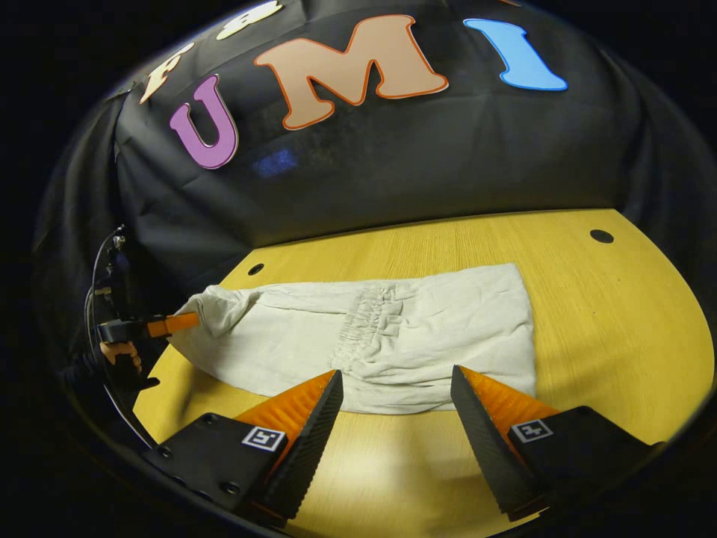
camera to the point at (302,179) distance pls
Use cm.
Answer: 56.6 centimetres
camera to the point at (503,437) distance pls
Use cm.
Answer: 5.8 centimetres
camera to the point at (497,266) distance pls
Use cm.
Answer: 29.8 centimetres
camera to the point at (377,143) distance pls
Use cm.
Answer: 46.9 centimetres
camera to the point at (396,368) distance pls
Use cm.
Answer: 23.2 centimetres
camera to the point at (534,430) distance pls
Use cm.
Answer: 5.1 centimetres
